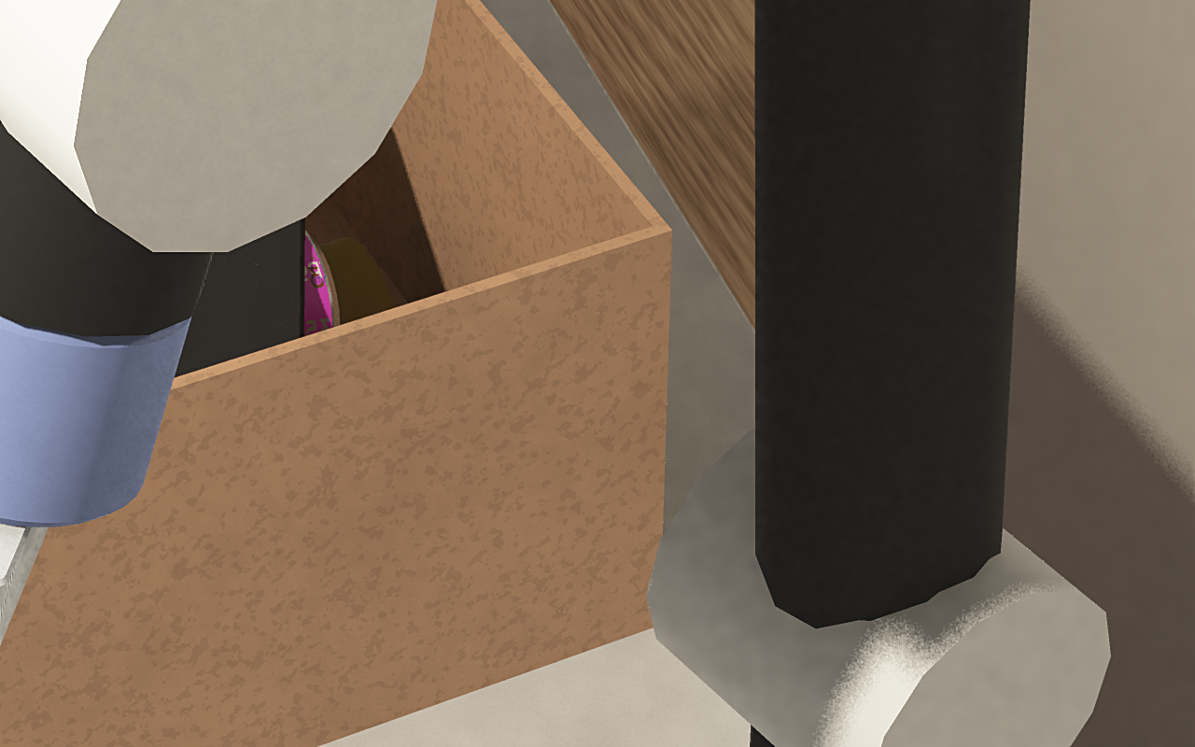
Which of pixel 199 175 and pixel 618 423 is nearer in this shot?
pixel 199 175

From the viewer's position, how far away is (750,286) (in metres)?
2.572

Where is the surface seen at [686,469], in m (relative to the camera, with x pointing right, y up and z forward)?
(0.031, -0.033, 1.521)

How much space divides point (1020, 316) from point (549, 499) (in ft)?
2.134

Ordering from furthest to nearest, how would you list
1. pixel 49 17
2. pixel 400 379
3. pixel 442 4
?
1. pixel 442 4
2. pixel 400 379
3. pixel 49 17

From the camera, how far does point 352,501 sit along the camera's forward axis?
1.356 meters

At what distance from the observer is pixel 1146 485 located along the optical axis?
191.5 centimetres

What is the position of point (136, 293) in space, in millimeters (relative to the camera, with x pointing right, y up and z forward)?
(-93, 16, 885)

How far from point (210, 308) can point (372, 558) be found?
0.318 ft

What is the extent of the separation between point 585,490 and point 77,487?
51.0 cm

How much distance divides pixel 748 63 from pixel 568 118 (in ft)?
4.436

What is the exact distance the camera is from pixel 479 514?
4.552 feet

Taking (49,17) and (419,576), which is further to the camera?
(419,576)

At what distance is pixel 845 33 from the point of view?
39.67 inches

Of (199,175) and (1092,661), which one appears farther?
(1092,661)

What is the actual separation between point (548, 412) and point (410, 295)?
0.214m

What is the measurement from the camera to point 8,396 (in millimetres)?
889

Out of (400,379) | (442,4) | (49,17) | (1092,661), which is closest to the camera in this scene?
(49,17)

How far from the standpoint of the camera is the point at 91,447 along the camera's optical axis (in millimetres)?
901

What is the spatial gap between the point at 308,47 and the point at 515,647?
59.7cm

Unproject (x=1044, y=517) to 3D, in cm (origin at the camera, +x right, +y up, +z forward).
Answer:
(20.8, -6.7, 203.9)

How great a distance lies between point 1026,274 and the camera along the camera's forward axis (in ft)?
6.537

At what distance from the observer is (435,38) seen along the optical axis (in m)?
1.476
